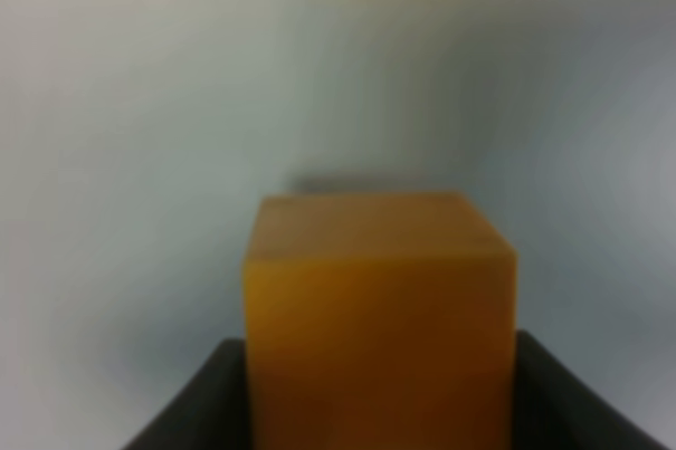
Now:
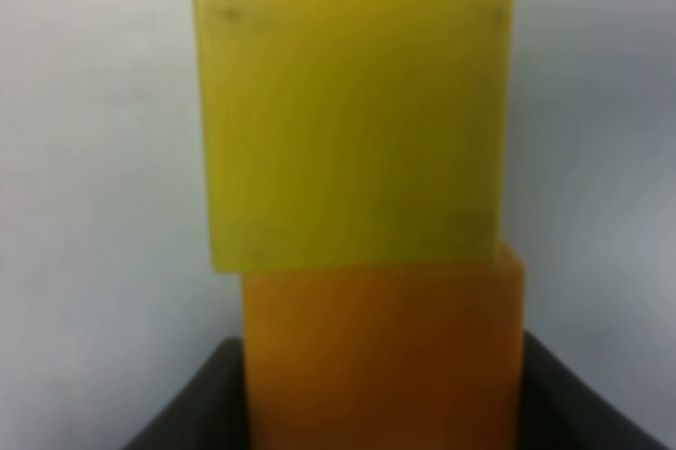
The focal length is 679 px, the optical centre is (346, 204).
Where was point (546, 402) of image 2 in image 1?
on the gripper
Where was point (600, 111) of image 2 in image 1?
out of view
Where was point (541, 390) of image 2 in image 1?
on the gripper
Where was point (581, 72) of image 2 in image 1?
out of view
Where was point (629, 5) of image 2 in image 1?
out of view
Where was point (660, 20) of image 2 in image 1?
out of view
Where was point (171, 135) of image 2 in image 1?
out of view
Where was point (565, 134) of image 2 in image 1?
out of view
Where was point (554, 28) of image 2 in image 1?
out of view
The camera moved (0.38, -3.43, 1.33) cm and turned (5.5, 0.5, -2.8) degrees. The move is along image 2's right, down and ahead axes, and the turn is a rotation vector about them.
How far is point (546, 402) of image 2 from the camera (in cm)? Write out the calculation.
Same point in image 1: it moves with the camera, so can't triangulate
Depth by eye ≈ 10.5 cm
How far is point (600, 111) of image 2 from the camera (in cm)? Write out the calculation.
Same point in image 1: out of view, so can't triangulate
Depth by eye ≈ 12.6 cm
